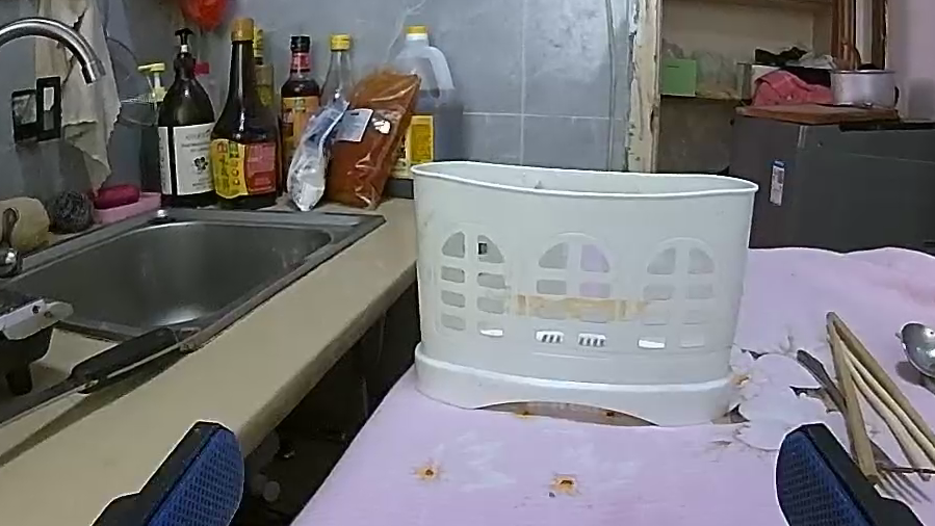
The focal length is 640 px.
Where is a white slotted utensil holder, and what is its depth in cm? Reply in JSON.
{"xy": [581, 289], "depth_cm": 32.3}
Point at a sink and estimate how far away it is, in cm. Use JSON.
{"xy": [179, 266], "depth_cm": 79.2}
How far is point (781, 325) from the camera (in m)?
0.46
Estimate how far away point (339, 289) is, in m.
0.54
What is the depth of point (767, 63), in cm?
203.3
